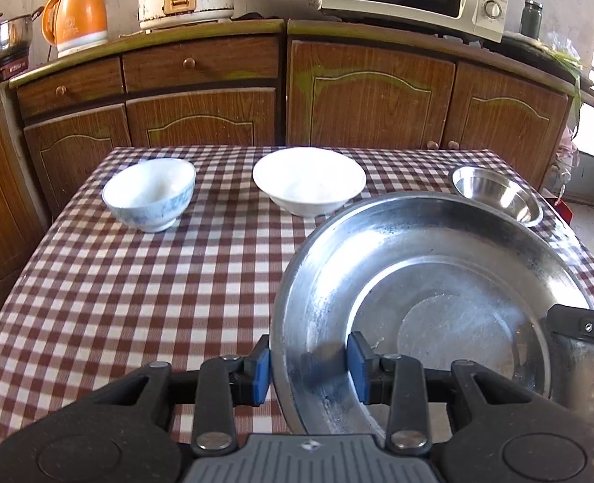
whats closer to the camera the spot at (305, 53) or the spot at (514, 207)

spot at (514, 207)

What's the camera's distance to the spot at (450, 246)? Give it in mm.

200

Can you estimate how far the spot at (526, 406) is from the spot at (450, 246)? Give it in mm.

154

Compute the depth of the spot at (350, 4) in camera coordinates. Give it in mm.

607

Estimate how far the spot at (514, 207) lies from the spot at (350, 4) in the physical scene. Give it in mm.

564

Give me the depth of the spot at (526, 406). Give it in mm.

57

